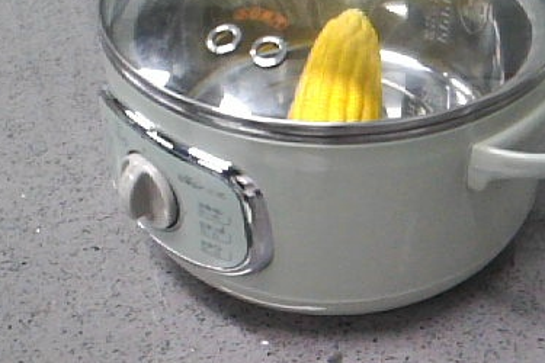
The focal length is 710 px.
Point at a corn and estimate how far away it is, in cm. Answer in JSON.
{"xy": [339, 90], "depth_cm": 38.2}
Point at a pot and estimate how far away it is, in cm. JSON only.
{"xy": [323, 218], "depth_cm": 31.6}
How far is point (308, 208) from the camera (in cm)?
31.1
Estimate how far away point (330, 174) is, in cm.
29.8
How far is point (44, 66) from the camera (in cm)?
57.2
